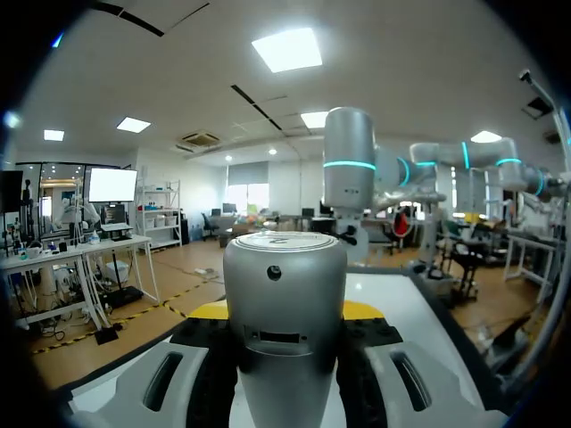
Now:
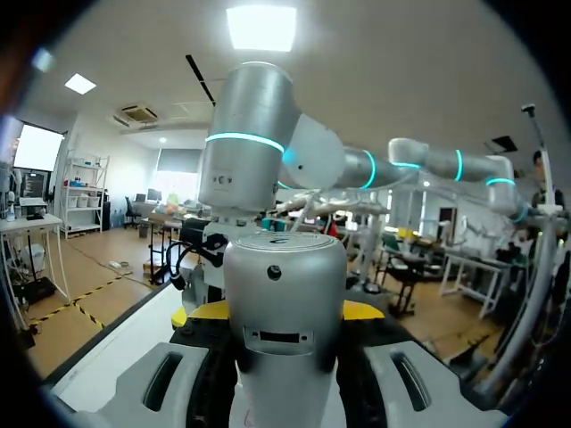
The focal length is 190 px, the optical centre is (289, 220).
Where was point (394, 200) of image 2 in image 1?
[457, 184]
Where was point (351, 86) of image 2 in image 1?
[387, 82]
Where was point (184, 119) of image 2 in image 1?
[245, 137]
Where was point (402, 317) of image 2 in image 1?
[465, 303]
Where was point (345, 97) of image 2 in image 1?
[386, 93]
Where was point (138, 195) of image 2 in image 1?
[213, 210]
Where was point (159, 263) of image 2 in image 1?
hidden
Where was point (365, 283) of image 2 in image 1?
[430, 270]
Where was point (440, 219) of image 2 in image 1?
[503, 199]
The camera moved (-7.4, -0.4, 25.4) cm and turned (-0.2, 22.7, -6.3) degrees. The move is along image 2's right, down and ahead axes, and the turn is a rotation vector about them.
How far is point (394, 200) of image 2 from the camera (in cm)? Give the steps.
Match in image 1: (457, 184)
Lens distortion: too large to triangulate
Depth by eye ≈ 463.0 cm
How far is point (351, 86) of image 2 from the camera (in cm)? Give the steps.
Match in image 1: (387, 82)
Lens distortion: too large to triangulate
Depth by eye ≈ 179.4 cm
